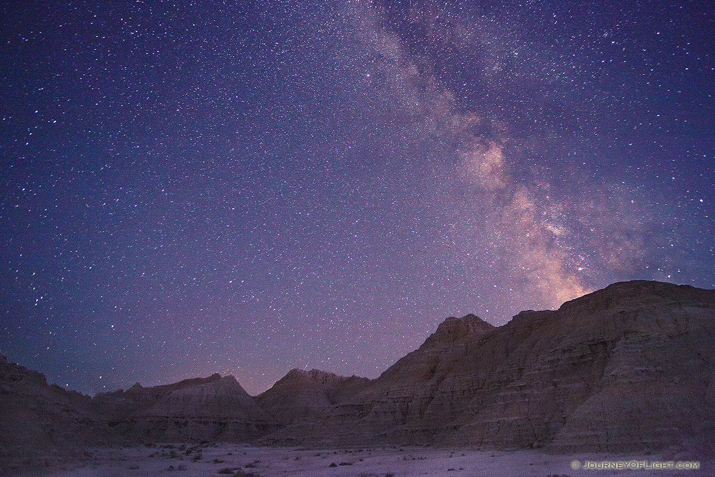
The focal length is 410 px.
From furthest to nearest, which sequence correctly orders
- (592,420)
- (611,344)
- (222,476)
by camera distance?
(611,344), (592,420), (222,476)

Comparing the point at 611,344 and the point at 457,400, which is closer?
the point at 611,344

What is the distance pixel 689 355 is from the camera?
2944 cm

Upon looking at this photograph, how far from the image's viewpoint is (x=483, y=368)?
180 ft

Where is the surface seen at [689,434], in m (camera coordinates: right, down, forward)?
(19.28, 11.41, 23.66)

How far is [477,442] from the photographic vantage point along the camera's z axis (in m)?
38.2

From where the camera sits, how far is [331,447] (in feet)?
189

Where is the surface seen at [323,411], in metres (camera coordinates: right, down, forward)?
(-6.07, 30.89, 72.40)

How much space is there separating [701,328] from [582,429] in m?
13.0

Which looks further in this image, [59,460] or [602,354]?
[602,354]

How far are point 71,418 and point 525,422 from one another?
111 ft

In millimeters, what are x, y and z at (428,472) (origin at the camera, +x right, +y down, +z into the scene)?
(4004, 13225, 22906)

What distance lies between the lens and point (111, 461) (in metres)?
20.3

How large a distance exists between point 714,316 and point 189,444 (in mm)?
77767

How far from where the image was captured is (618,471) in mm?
19352

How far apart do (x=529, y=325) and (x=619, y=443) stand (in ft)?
102

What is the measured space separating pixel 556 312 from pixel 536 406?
18.1m

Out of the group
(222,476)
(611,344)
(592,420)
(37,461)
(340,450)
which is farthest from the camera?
(340,450)

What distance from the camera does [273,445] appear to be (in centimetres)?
6586

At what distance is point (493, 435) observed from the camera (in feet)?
122

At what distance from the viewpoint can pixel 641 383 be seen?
1132 inches

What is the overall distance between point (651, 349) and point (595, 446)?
10582mm
